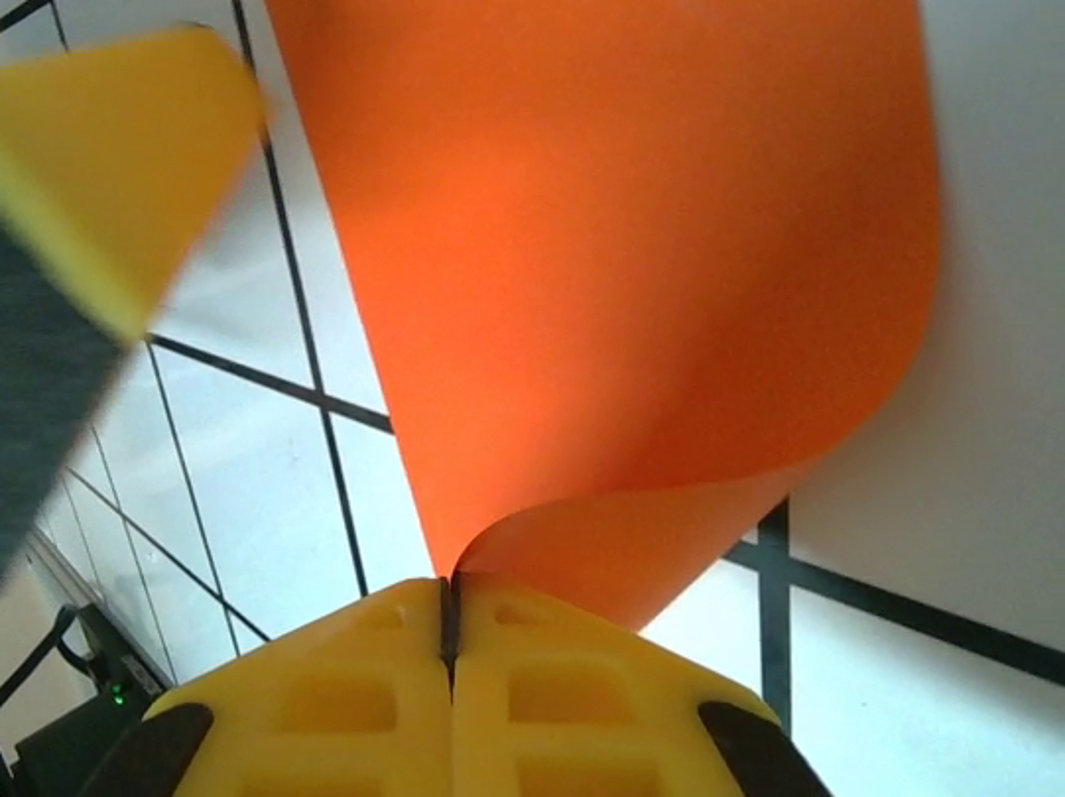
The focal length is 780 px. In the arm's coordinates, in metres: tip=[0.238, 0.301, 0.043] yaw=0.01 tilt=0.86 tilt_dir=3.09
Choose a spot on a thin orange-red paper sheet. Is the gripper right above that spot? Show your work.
Thin orange-red paper sheet: at (613, 93)
Going straight down, the gripper lands at: (581, 533)
Offset right in the picture: about -0.004 m
Offset up in the picture: about 0.058 m
Picture right, in the arm's axes = (cos(yaw), sin(yaw)) = (cos(0.01), sin(0.01)) = (1.000, 0.010)
Picture up, in the arm's axes = (-sin(yaw), cos(yaw)) = (-0.010, 1.000)
Move = offset right * picture right + offset up * picture up = -0.004 * (1.000, 0.010) + 0.058 * (-0.010, 1.000) = (-0.005, 0.058) m
Target = tip + move = (0.238, 0.301) + (-0.005, 0.058) = (0.233, 0.359) m
Distance to move = sqrt((-0.005)^2 + 0.058^2) = 0.058 m
Lined up (within 0.02 m)? 0.058 >= 0.02, so no
